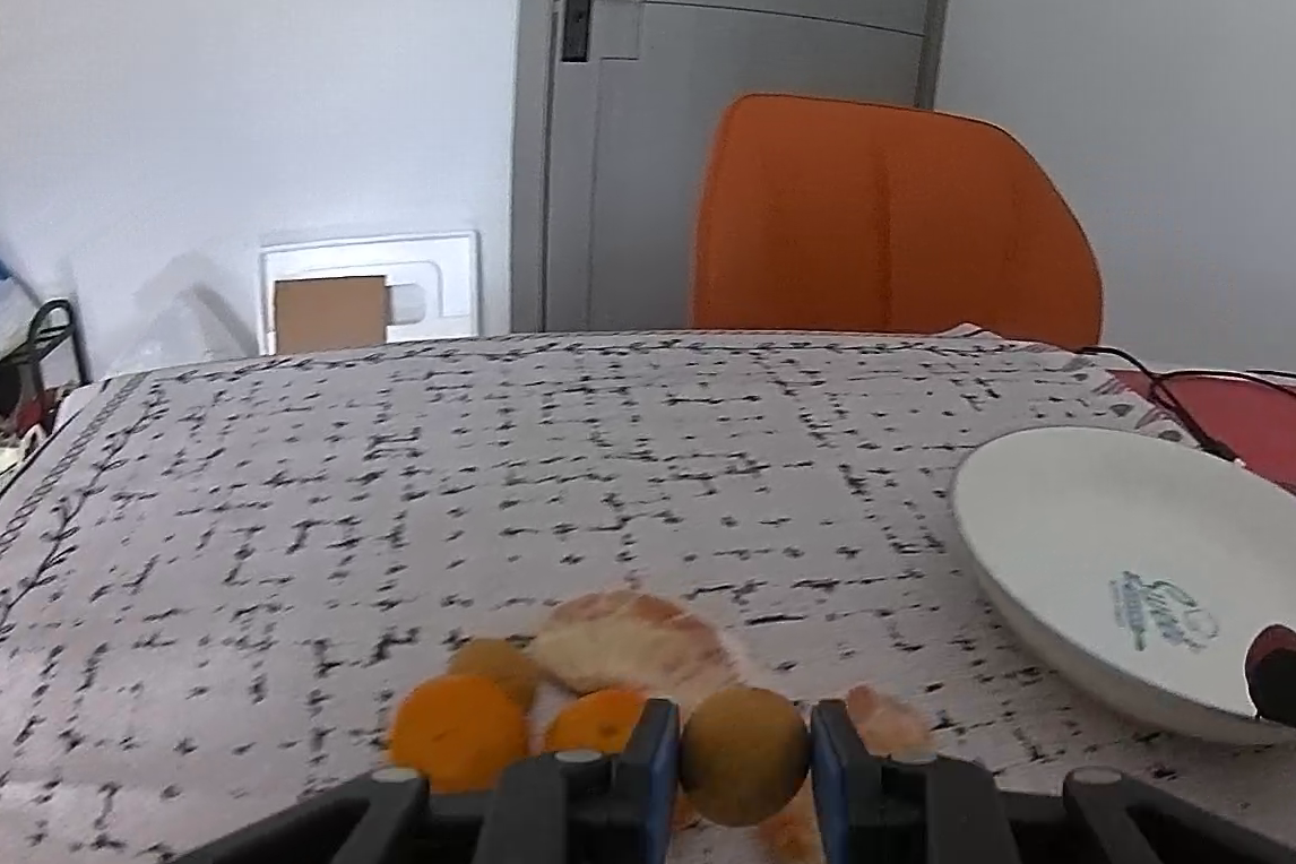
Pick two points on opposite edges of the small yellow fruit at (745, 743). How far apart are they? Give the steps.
Actual size ~ 2.4 cm
Endpoints: (745, 687), (745, 826)
Size in the image = 826 - 687 = 139 px
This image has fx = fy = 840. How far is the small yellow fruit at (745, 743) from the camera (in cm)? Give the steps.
Depth = focal length * actual size / size in the image = 840 * 2.4 / 139 = 14.5 cm
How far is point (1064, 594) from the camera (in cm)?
31.9
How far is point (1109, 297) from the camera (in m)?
1.23
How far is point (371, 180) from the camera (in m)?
1.44
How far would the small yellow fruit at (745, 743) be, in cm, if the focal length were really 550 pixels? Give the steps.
Depth = focal length * actual size / size in the image = 550 * 2.4 / 139 = 9.5 cm
